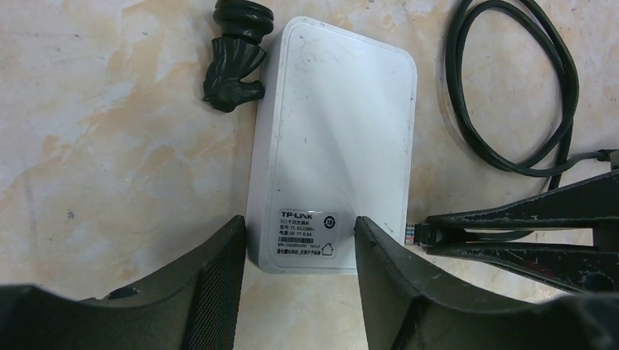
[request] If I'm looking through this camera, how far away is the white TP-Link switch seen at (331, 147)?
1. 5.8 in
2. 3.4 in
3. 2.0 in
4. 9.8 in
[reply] 1. 5.8 in
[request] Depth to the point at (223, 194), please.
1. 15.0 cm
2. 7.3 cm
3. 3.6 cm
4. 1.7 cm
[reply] 1. 15.0 cm
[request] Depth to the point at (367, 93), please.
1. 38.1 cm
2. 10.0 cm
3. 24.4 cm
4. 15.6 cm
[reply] 4. 15.6 cm
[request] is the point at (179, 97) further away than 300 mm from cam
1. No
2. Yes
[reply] 1. No
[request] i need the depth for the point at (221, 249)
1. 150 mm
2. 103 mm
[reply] 2. 103 mm
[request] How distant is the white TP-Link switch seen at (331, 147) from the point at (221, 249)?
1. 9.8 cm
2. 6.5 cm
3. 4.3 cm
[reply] 2. 6.5 cm
